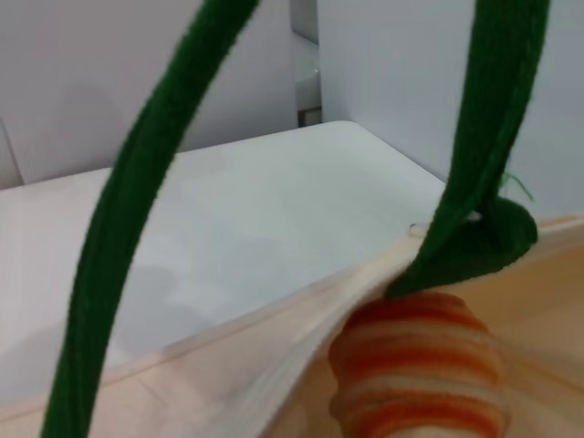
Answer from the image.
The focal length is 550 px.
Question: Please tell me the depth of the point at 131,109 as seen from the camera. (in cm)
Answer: I'd say 72.9 centimeters.

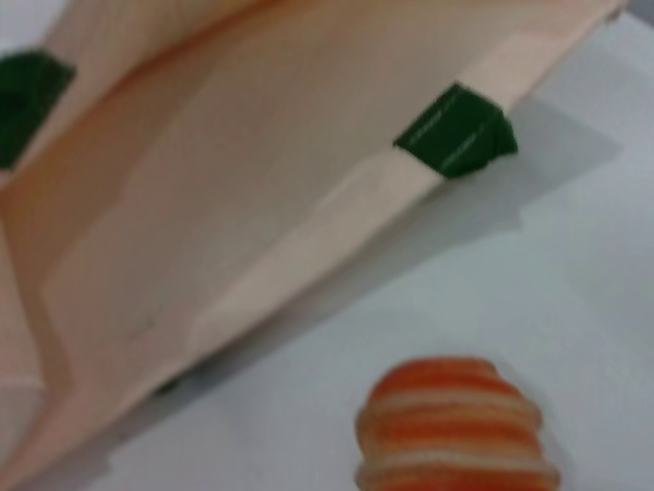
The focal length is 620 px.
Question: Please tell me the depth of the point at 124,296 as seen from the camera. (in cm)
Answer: I'd say 27.1 centimeters.

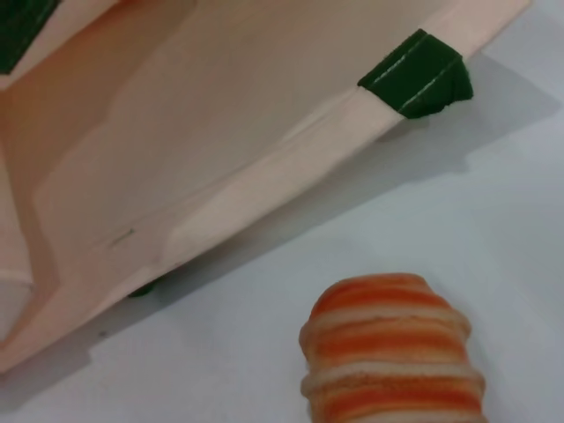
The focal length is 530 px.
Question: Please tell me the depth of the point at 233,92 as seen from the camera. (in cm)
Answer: I'd say 29.9 centimeters.

